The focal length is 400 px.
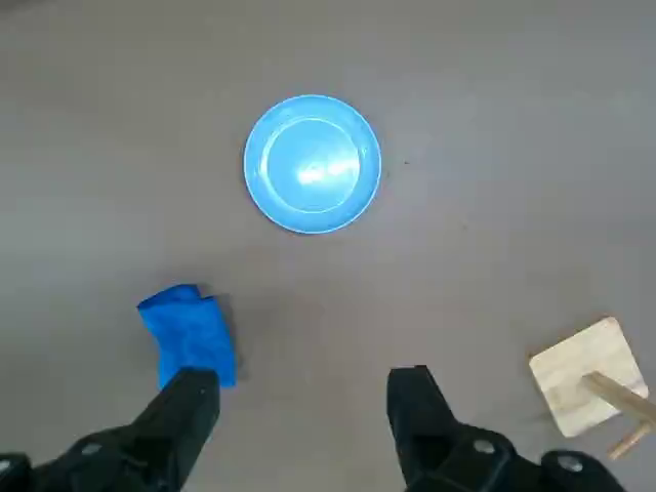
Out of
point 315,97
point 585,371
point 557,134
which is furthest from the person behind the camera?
point 585,371

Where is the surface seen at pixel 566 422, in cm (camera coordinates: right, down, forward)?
(39.3, 28.9, 65.7)

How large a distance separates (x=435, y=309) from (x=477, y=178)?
0.698ft

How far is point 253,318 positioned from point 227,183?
20.9cm

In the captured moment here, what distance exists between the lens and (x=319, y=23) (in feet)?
1.876

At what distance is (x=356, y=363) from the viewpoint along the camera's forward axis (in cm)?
63.1

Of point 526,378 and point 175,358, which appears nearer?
point 175,358

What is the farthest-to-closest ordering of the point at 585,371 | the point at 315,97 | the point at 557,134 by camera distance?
the point at 585,371, the point at 557,134, the point at 315,97

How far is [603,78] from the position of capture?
600 mm

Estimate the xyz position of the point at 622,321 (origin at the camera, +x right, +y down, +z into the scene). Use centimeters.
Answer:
(48.1, 11.7, 64.8)

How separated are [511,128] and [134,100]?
0.563 metres

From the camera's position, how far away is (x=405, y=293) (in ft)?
2.043

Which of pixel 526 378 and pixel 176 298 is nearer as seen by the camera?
pixel 176 298

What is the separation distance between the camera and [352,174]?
59.4 cm

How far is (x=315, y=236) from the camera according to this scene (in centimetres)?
60.6

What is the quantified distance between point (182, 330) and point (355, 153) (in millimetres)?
364

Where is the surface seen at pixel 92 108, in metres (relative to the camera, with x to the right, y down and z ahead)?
(-0.345, -0.206, 0.569)

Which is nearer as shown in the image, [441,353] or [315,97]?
[315,97]

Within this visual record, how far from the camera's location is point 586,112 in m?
0.605

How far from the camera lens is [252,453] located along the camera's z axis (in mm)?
640

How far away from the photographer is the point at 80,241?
1.931 ft

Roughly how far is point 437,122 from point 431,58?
3.66 inches

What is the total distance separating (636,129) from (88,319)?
2.938 feet
